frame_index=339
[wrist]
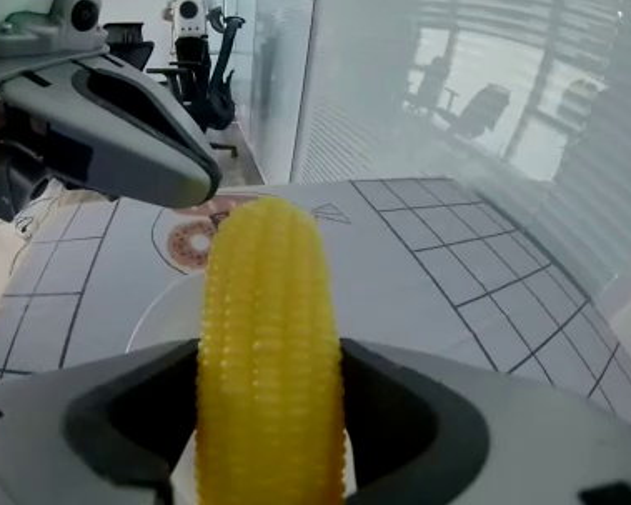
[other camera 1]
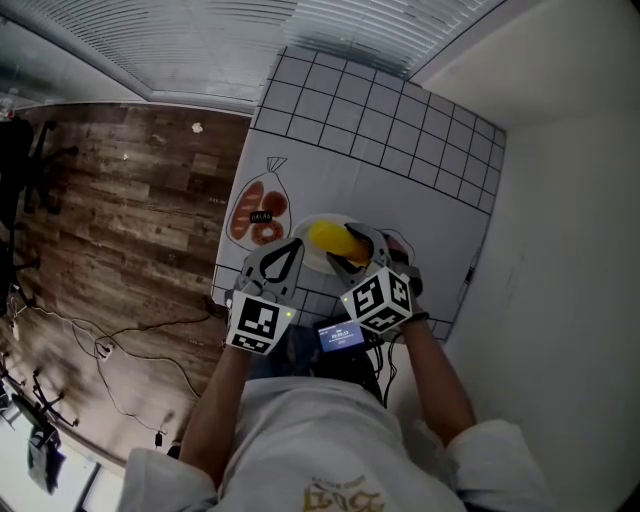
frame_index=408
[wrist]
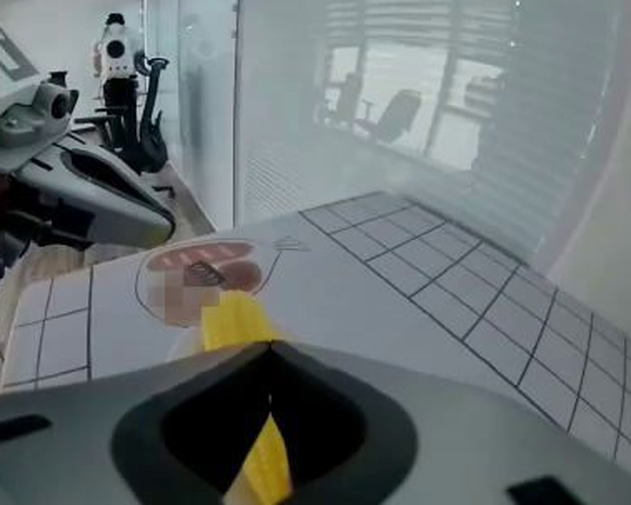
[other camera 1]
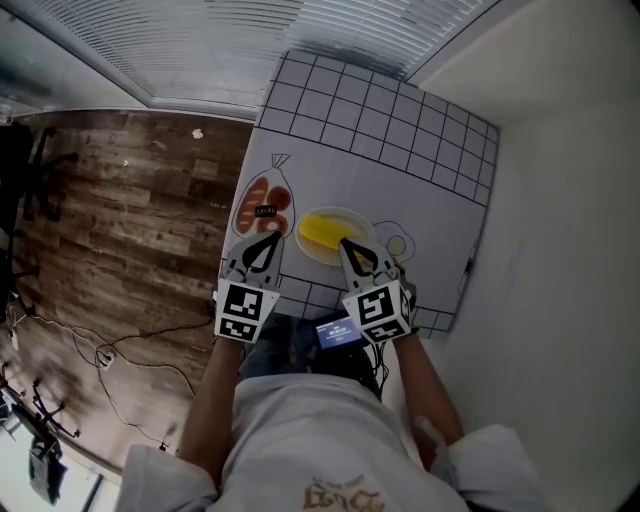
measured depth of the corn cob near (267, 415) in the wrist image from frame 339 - 64 millimeters
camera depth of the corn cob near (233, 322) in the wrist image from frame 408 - 154 millimeters
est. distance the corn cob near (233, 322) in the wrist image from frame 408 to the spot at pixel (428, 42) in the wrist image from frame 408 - 512 millimeters
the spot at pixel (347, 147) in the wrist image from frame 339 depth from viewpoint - 752 millimeters
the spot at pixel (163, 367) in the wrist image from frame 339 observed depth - 61 millimeters
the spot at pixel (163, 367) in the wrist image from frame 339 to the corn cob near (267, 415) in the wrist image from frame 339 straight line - 32 millimeters
